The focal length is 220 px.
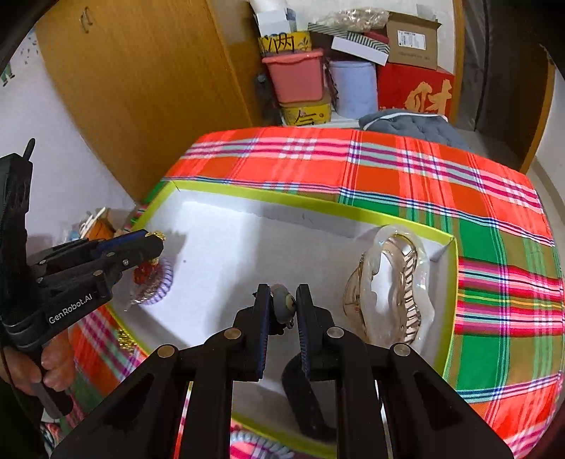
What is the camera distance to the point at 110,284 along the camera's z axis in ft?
0.335

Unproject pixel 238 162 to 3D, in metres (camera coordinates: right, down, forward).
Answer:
(-0.054, -0.095, 0.264)

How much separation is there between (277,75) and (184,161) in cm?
58.3

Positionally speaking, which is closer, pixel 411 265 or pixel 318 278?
pixel 411 265

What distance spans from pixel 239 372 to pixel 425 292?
103 millimetres

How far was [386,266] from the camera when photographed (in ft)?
0.487

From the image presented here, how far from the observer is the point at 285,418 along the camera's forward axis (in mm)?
102

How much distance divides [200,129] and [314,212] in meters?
0.632

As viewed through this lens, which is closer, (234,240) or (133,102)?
(234,240)

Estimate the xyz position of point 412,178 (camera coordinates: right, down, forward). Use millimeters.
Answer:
(137, -61, 192)

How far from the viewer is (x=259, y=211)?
0.195m

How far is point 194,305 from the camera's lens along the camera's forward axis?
0.533ft

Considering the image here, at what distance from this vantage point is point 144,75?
424 millimetres

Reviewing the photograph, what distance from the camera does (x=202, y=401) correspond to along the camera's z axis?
43 mm

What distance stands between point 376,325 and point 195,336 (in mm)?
130

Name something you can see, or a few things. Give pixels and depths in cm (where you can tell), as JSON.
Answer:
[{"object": "purple coil hair tie", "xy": [157, 286]}, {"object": "plaid tablecloth", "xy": [459, 183], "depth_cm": 17.6}, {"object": "tray", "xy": [310, 206], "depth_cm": 16.5}]

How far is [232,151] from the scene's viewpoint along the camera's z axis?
0.932ft

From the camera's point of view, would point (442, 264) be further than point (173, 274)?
No
